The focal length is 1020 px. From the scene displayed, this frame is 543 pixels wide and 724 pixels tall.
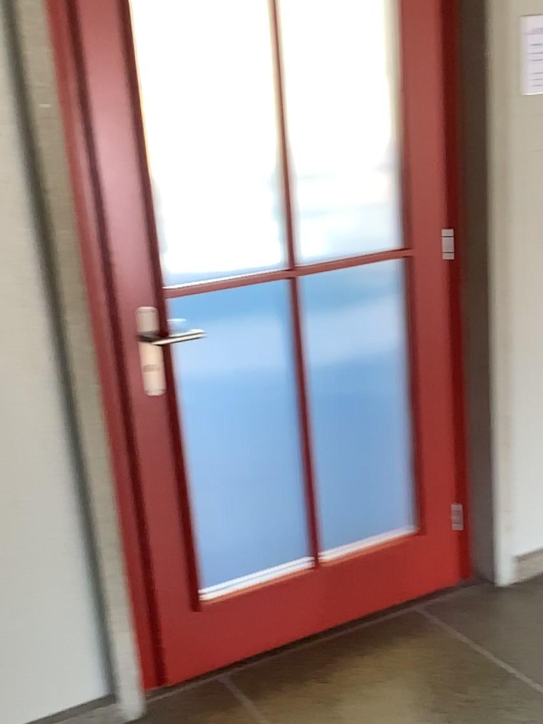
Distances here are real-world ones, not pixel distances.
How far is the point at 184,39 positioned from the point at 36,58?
1.28ft

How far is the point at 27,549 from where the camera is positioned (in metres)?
2.50

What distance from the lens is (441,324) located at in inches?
120

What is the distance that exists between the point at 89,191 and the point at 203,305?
1.40 feet

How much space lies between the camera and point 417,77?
2.86 metres

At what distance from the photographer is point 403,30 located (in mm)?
2824

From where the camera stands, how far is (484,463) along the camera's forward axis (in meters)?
3.16

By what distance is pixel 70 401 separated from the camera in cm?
248

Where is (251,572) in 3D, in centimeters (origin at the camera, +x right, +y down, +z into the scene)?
(-6, 60, 287)

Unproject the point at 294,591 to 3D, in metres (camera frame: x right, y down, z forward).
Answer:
(0.07, 0.67, 2.95)

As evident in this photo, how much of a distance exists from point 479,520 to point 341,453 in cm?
56

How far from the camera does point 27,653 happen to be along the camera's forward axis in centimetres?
254

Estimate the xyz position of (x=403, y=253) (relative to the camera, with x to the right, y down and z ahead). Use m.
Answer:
(0.38, -0.31, 2.98)

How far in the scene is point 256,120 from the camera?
8.66 ft

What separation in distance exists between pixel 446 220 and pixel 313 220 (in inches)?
17.1

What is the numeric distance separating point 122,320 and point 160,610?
81cm

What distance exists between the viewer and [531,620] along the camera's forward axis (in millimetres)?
3009
